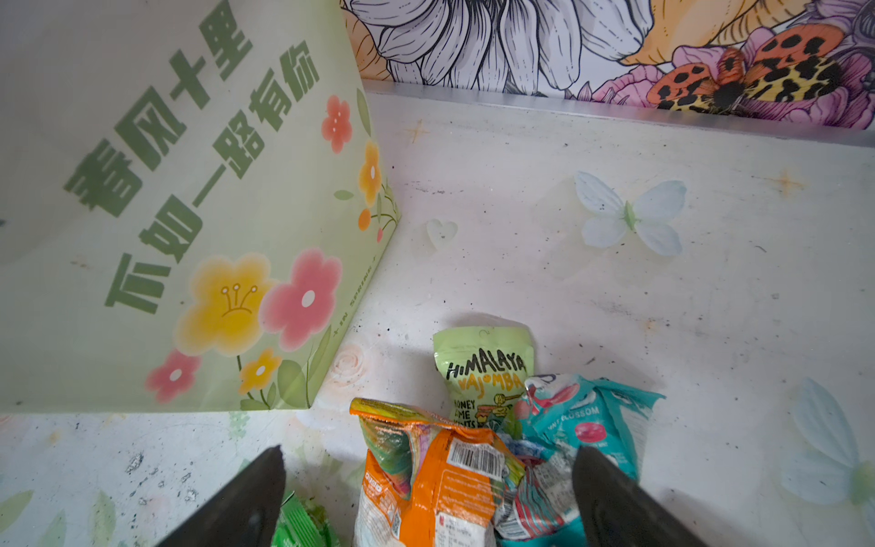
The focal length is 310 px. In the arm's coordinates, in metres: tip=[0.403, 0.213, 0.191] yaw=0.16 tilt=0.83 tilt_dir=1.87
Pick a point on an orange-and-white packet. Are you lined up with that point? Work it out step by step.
Orange-and-white packet: at (440, 482)
Spot straight below the gripper: (451, 437)
Gap right in the picture ≈ -0.007 m
Gap up in the picture ≈ -0.022 m
Picture right, in the arm's axes = (cos(yaw), sin(yaw)) = (cos(0.16), sin(0.16)) = (0.987, 0.159)
Picture up, in the arm's axes = (-sin(yaw), cos(yaw)) = (-0.159, 0.987)
Move = gap right * picture right + gap up * picture up = -0.007 * (0.987, 0.159) + (-0.022) * (-0.159, 0.987) = (-0.003, -0.023) m
Target = tip + move = (0.403, 0.213) + (-0.003, -0.023) = (0.400, 0.190) m
Length of the move = sqrt((-0.003)^2 + (-0.023)^2) = 0.023 m
Lined up (within 0.02 m)? 0.023 >= 0.02, so no
